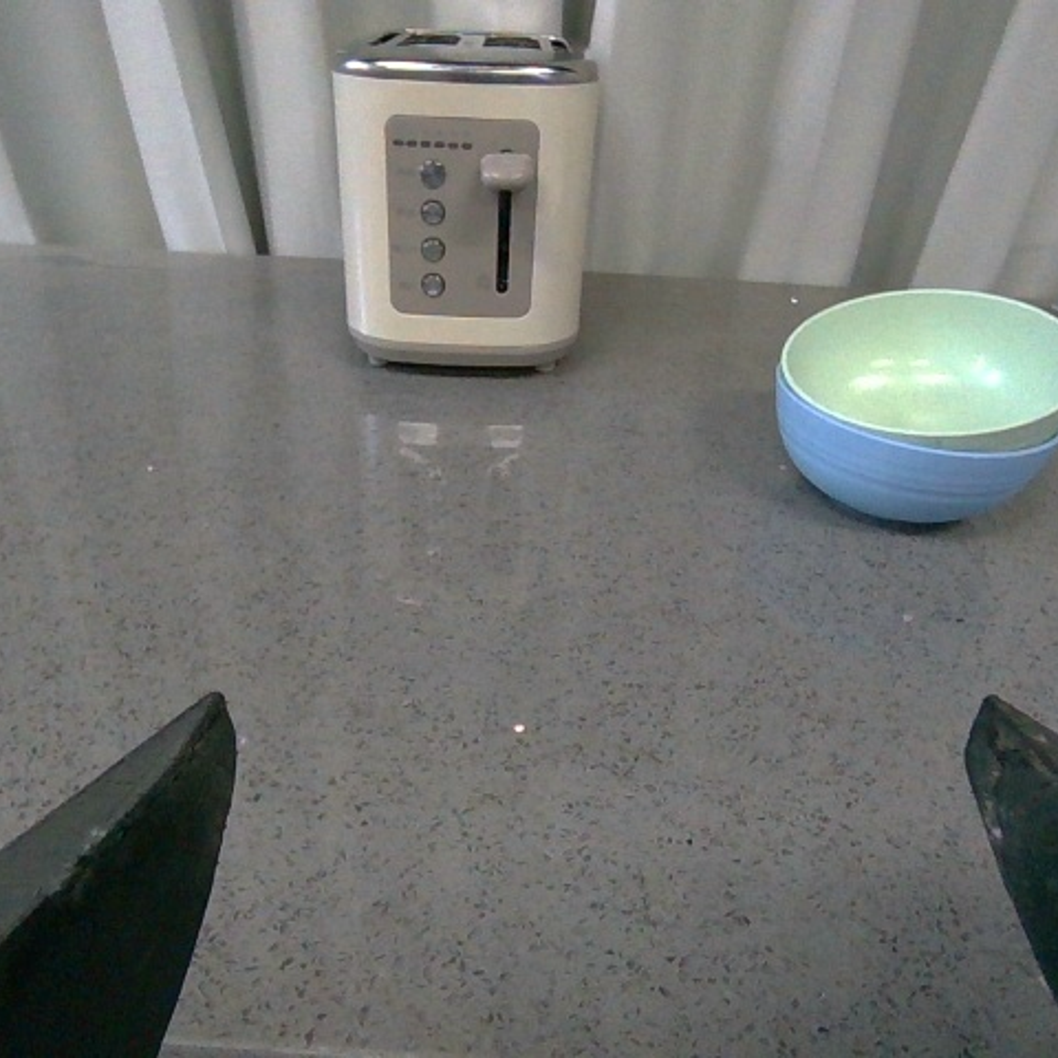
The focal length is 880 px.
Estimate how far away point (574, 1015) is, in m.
0.217
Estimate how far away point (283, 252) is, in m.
0.795
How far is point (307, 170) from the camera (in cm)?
74.2
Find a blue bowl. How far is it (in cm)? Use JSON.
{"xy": [891, 479], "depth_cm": 38.4}
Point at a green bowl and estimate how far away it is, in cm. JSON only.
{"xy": [940, 369], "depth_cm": 46.1}
